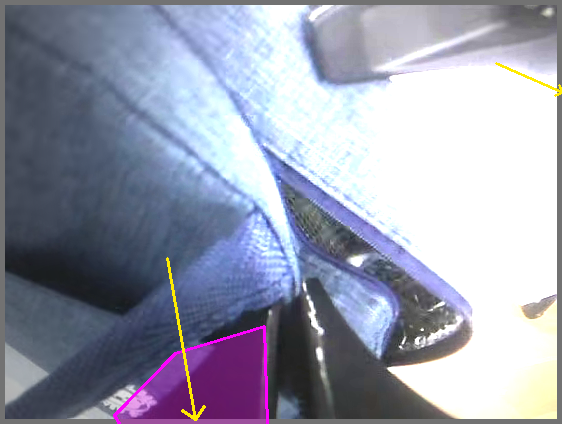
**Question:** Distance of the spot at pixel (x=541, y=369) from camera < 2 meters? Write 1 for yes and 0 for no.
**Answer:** 1

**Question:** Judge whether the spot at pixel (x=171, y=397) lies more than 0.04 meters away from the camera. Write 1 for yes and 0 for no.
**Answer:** 1

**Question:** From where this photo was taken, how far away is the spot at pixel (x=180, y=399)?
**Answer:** ~0.071 meters

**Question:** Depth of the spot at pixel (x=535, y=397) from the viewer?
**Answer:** ~1.253 meters

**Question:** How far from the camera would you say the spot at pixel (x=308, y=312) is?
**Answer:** ~0.104 meters

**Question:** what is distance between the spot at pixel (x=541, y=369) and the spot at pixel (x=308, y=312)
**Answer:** ~1.527 meters

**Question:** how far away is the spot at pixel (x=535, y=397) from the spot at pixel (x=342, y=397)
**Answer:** ~1.499 meters

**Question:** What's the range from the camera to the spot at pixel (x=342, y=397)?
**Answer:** ~0.070 meters

